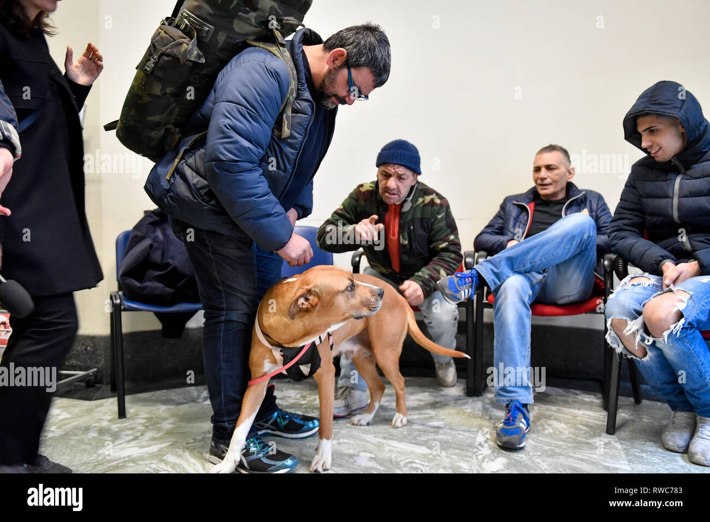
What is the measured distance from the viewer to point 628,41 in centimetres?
333

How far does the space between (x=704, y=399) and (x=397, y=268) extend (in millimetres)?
1607

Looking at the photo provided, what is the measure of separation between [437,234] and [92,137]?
7.23ft

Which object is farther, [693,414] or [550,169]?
[550,169]

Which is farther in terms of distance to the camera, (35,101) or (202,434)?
(202,434)

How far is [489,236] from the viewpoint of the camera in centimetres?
321

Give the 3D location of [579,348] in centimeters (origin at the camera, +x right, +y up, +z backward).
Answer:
(142, -55, -343)

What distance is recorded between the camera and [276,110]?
1.77 metres

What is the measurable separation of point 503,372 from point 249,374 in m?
1.18

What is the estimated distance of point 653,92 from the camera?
2.42 metres

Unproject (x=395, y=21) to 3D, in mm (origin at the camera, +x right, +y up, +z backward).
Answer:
(278, 1639, -3709)

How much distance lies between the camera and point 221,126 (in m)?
1.67

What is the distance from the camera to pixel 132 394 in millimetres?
3143

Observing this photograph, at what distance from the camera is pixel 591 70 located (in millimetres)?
3422

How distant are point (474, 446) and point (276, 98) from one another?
64.5 inches

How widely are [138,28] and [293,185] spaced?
216cm

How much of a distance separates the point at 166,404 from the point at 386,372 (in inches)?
49.6

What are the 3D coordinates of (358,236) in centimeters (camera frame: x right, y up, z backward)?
(2, 12, -260)

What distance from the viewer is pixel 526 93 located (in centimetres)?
355

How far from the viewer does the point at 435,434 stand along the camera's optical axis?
2.49m
